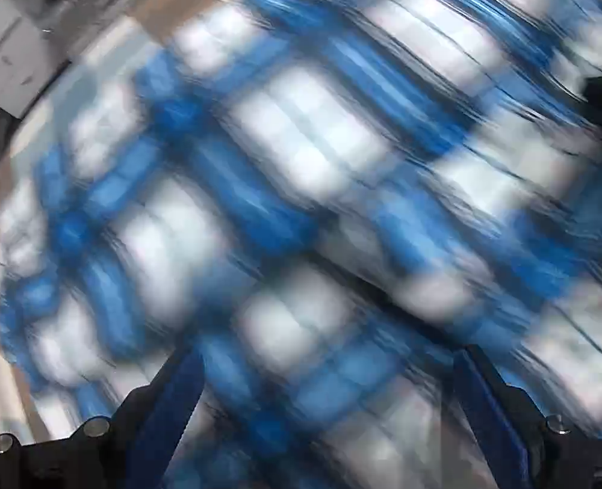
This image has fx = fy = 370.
Work out how far pixel x=31, y=347 is from the camera's viewpoint.
I'd say 17.2 centimetres.
Work out how far pixel x=507, y=438 is from the camera's viewpoint.
I'd say 6.6 centimetres.
Work out how far pixel x=308, y=245 is from the camera's viewpoint.
I'd say 13.9 centimetres.
